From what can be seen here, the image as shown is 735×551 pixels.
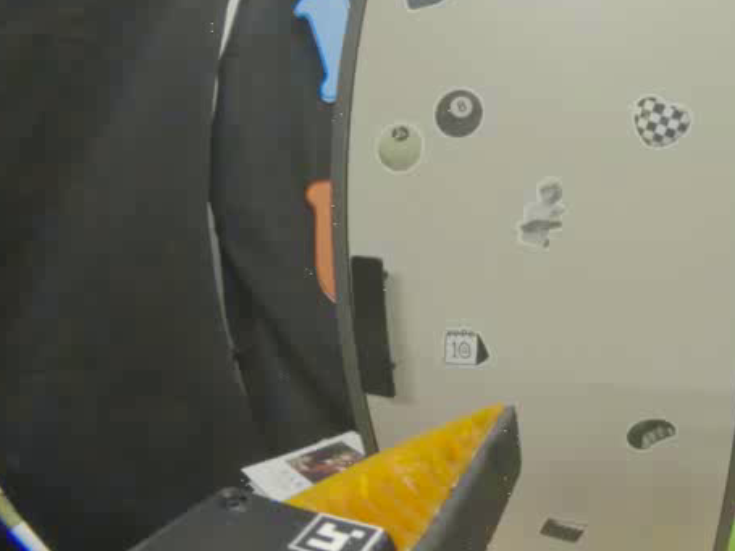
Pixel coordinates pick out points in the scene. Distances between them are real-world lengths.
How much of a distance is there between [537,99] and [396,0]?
0.184 m

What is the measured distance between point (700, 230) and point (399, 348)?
299mm

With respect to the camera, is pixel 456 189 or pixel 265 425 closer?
pixel 456 189

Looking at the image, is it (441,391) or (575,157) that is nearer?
(575,157)

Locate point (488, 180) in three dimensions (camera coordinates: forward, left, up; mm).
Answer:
(419, -100, 91)

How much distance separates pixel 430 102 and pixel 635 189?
198mm

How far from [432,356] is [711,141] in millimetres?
329

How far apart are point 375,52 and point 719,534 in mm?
654

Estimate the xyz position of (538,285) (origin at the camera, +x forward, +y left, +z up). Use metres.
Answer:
(0.418, -0.143, -0.010)

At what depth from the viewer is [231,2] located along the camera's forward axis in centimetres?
115.4

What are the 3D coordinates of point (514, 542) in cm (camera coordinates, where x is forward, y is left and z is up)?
(51.1, -11.9, -35.0)

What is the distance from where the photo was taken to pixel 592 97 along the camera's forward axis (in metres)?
0.363

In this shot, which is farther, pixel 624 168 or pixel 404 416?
pixel 404 416

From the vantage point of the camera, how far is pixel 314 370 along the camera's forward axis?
1195 millimetres

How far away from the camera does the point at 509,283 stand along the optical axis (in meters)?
0.430

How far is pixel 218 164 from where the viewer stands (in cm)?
122.1

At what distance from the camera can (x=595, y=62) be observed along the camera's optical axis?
35.5 cm

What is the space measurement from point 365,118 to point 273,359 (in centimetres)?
90.5

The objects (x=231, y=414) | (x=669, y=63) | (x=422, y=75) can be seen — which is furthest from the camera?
(x=231, y=414)

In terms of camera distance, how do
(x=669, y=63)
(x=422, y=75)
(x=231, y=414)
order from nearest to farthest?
(x=669, y=63) → (x=422, y=75) → (x=231, y=414)

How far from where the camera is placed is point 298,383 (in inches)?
48.36

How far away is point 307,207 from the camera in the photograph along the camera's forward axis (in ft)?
3.765

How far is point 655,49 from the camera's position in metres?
0.329
